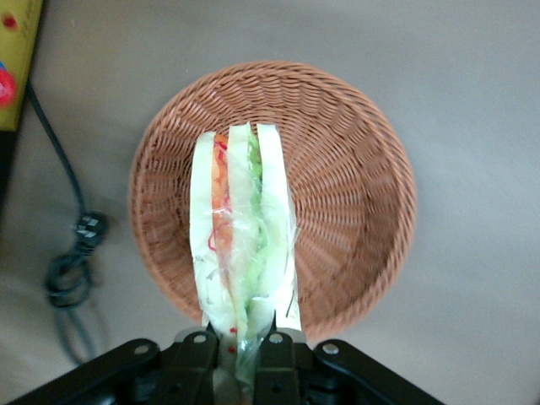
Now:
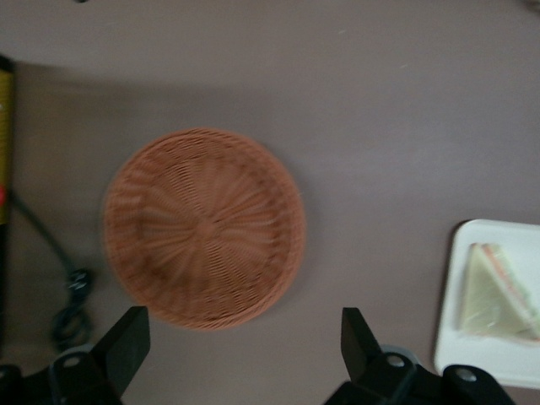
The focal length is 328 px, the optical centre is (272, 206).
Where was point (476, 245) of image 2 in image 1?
out of view
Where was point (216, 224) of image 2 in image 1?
hidden
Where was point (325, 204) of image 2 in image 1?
[437, 220]
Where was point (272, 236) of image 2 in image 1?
[353, 244]
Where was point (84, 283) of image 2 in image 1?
[95, 233]
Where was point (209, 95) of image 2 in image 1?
[323, 22]
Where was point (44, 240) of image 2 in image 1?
[59, 162]
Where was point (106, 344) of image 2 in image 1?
on the gripper
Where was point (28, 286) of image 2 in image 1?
[30, 214]
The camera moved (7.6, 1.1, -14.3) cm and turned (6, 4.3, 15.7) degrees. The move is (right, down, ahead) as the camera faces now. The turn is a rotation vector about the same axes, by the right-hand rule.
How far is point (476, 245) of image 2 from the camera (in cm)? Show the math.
Same point in image 1: out of view, so can't triangulate
Depth ≈ 51.8 cm
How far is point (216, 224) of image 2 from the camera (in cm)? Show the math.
Same point in image 1: hidden, so can't triangulate
Depth ≈ 51.4 cm
